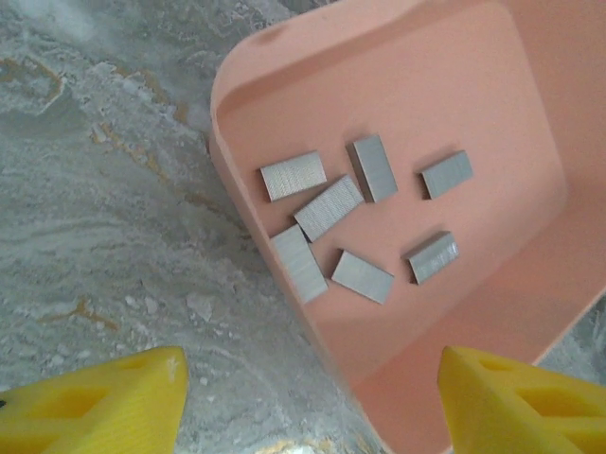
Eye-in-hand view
Of the staples at <327, 208> and the surface at <44, 89>, nearest the camera position is the surface at <44, 89>.
Relative to the camera, the surface at <320, 412> sits at a depth of 14.4 cm.
The picture puts the tray at <454, 57> at a depth of 16.7 cm.
The camera is separated from the surface at <505, 83> by 18.0 cm.
Measured point to point, the staples at <327, 208> and the tray at <454, 57> are 9.7 cm apart.
